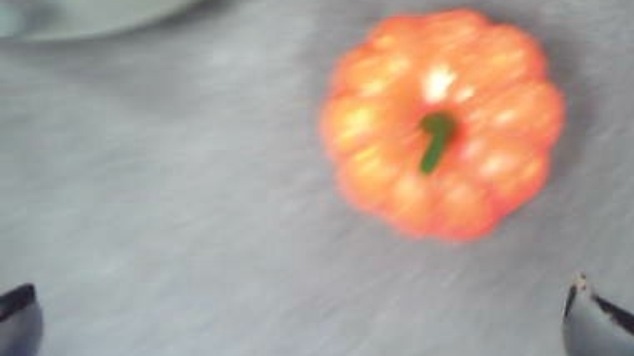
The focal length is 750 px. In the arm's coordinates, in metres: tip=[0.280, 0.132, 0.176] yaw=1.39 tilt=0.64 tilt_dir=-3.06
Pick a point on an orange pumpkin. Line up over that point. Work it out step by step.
Orange pumpkin: pixel (443, 113)
Where the gripper would land: (380, 328)
Gap right in the image ≈ 0.026 m
Gap up in the image ≈ 0.069 m
Image right, in the arm's axes = (cos(yaw), sin(yaw)) = (cos(1.39), sin(1.39)) = (0.180, 0.984)
Image up, in the arm's axes = (-sin(yaw), cos(yaw)) = (-0.984, 0.180)
Move = gap right × image right + gap up × image up = 0.026 × (0.180, 0.984) + 0.069 × (-0.984, 0.180) = (-0.063, 0.038) m
Goal = tip + move = (0.280, 0.132) + (-0.063, 0.038) = (0.217, 0.170) m
Distance to move = √((-0.063)² + 0.038²) = 0.074 m
Lined up before the move (within 0.02 m)? 0.074 ≥ 0.02, so no
